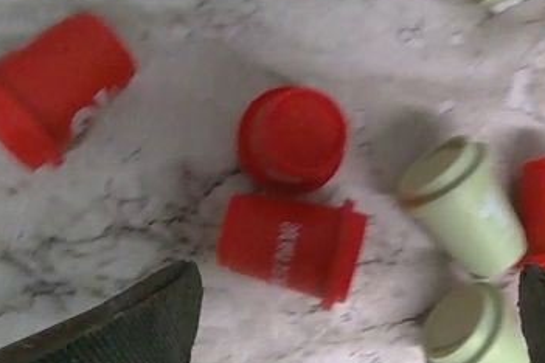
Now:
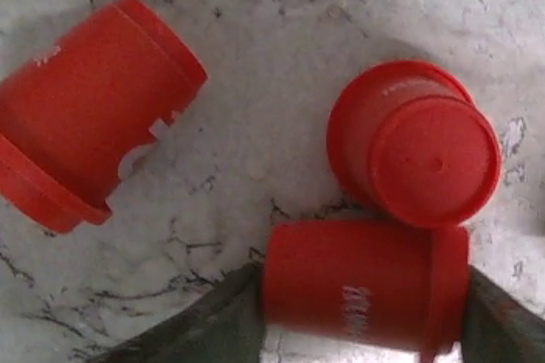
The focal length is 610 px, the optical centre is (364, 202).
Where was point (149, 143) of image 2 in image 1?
[95, 107]
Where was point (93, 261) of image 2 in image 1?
[45, 213]
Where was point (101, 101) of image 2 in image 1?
[64, 72]
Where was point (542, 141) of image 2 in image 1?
[381, 126]
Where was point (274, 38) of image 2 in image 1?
[184, 52]
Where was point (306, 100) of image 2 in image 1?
[209, 95]
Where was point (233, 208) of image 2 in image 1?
[155, 172]
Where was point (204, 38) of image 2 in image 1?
[134, 51]
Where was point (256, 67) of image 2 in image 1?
[172, 72]
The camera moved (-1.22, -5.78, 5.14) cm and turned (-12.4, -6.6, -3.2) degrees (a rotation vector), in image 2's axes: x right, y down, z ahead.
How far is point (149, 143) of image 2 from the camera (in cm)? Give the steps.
Same point in image 1: (95, 107)
Lens distortion: small
Without the rotation = (95, 107) rotated by (12.4, 6.6, 3.2) degrees = (171, -41)
Shift in y = -41 − 143 = -184 px
Pixels from centre = -41 − 202 = -243 px
Depth = (focal length × move down − pixels from centre × move ahead) / shift = (610 × (-5.78) − (-243) × 5.14) / (-184) = (-3525.8 − (-1249.02)) / (-184) = -2276.78 / (-184) = 12.4 cm
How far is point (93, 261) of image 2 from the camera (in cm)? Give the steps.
Same point in image 1: (45, 213)
Lens distortion: small
Without the rotation = (45, 213) rotated by (12.4, 6.6, 3.2) degrees = (128, 67)
Shift in y = 67 − 261 = -194 px
Pixels from centre = 67 − 202 = -135 px
Depth = (focal length × move down − pixels from centre × move ahead) / shift = (610 × (-5.78) − (-135) × 5.14) / (-194) = (-3525.8 − (-693.9)) / (-194) = -2831.9 / (-194) = 14.6 cm
